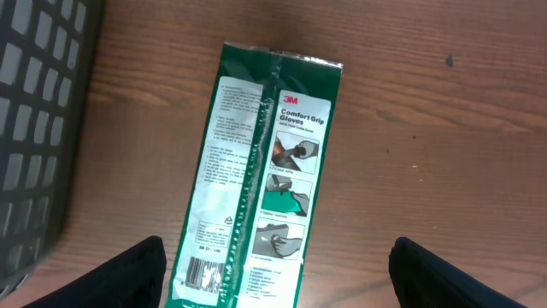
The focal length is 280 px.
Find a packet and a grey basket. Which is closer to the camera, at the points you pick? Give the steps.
Packet: pixel (238, 269), depth: about 30.0 cm
Grey basket: pixel (48, 26), depth: about 21.6 cm
Compare the depths: 21.6 < 30.0
Closer to the camera: grey basket
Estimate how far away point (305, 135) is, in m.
0.32
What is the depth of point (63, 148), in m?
0.27
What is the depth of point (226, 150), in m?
0.31
